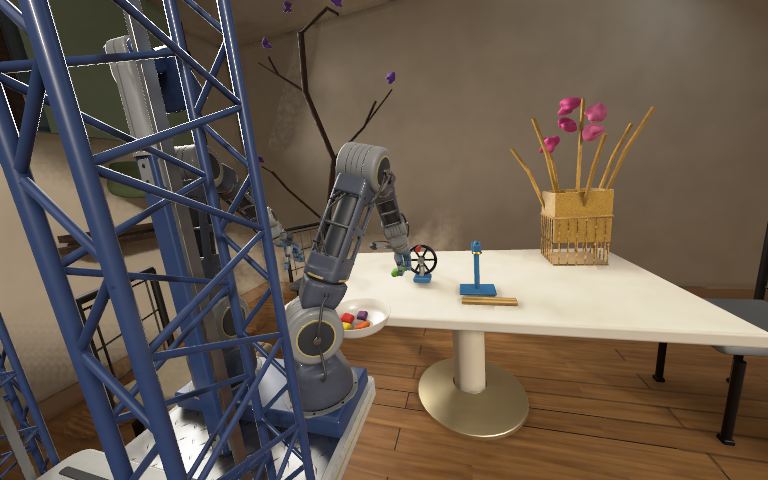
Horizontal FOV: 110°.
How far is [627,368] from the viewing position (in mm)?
1749

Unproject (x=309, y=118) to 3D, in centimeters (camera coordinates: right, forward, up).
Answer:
(-86.3, 314.4, 140.7)

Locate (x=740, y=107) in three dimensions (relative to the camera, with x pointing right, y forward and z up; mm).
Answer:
(2821, 2148, 1048)

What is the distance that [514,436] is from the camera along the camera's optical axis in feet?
4.50

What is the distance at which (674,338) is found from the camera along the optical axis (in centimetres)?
85.7

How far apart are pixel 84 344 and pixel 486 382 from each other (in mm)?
1970

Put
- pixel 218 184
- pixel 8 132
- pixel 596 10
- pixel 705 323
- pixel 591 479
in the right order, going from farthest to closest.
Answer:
1. pixel 596 10
2. pixel 591 479
3. pixel 705 323
4. pixel 218 184
5. pixel 8 132

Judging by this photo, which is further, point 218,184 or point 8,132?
point 218,184

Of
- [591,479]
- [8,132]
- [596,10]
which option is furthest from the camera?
[596,10]

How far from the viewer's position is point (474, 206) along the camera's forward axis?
285.5cm

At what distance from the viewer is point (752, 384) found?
1.54 metres

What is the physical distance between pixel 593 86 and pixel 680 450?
260.8 cm

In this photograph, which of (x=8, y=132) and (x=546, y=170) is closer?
(x=8, y=132)

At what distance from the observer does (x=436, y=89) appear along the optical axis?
2715 millimetres

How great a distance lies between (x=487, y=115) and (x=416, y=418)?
261.3cm

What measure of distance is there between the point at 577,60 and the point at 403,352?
2895 millimetres

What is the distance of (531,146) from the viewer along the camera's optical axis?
2596mm

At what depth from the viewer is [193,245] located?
0.768 ft

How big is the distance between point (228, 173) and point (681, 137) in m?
3.38

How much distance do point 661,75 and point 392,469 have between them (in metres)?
3.44

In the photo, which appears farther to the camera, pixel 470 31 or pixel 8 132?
pixel 470 31

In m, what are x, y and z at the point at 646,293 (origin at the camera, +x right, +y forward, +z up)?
(1.067, 1.103, -0.217)

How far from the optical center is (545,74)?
8.024ft
